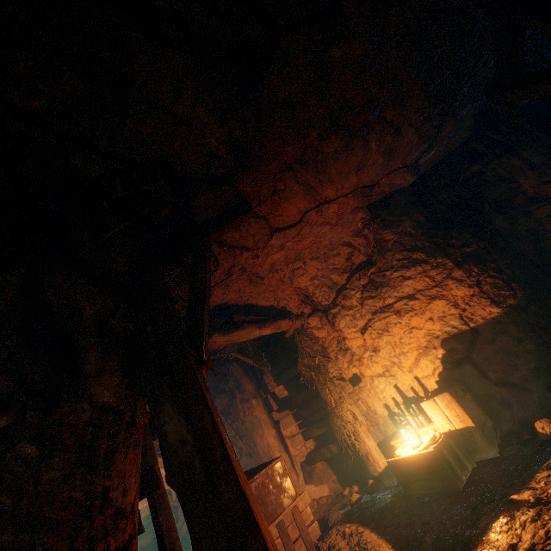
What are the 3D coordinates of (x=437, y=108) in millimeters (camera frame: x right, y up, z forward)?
(2363, 2438, 4012)

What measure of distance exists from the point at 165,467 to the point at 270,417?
20.6 feet

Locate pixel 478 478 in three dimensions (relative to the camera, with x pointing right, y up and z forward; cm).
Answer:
(306, -306, 416)

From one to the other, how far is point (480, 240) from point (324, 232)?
2.82 meters

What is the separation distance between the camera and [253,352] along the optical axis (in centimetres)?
810

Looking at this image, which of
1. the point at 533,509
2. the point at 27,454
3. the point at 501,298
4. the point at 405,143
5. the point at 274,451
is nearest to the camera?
the point at 27,454

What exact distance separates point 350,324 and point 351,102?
182 inches

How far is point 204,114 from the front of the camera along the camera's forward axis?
2537 millimetres

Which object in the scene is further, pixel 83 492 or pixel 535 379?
pixel 535 379

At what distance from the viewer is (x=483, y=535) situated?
301 cm

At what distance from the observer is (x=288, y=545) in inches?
170

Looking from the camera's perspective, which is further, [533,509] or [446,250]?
[446,250]

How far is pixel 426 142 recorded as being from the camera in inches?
183

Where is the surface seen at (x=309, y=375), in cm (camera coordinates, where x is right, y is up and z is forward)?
(80, -235, 646)

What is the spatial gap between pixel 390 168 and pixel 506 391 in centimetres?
431

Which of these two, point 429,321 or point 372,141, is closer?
point 372,141

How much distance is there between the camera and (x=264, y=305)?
21.4 ft

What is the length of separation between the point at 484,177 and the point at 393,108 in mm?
2782

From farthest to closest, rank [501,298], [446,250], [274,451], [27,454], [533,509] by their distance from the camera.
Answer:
[274,451]
[446,250]
[501,298]
[533,509]
[27,454]

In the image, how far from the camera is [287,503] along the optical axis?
190 inches

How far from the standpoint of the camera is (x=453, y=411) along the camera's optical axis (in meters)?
4.69

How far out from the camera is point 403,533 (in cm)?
396

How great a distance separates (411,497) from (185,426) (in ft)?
14.9
